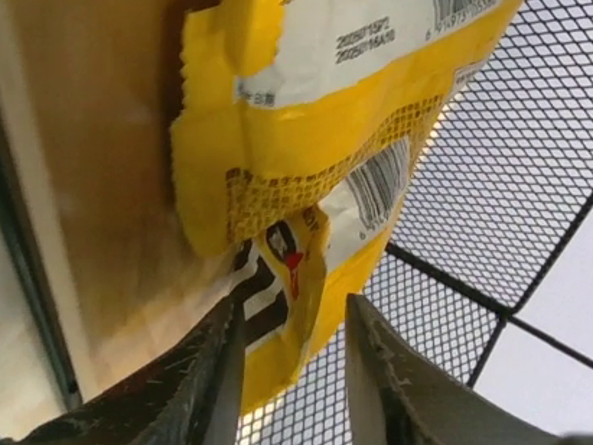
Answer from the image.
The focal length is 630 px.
Question: Which is at a greater distance from the camera, point column 56, row 406 or point column 289, row 169?
Answer: Point column 56, row 406

Question: Is the camera closer to point column 64, row 44 than to point column 295, row 93? Answer yes or no.
Answer: Yes

Question: Guess how far point column 168, row 146 is from the lens.
Answer: About 11.9 cm

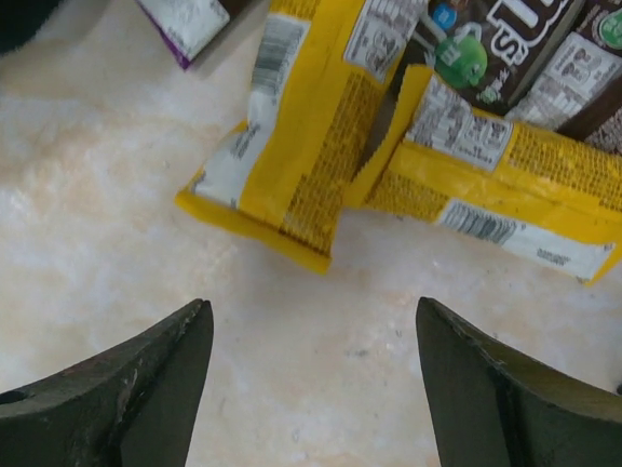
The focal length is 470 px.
Question: Guess how far point column 342, row 176 is from the lens.
Answer: About 18.1 cm

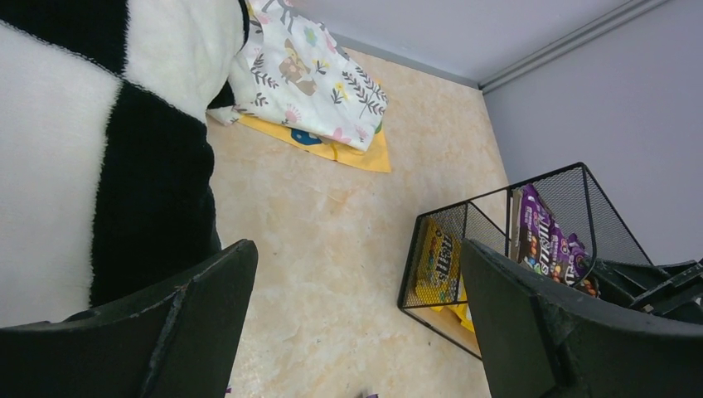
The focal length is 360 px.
Question: Guess how far point column 388, row 109 is from the lens.
Answer: About 61.0 cm

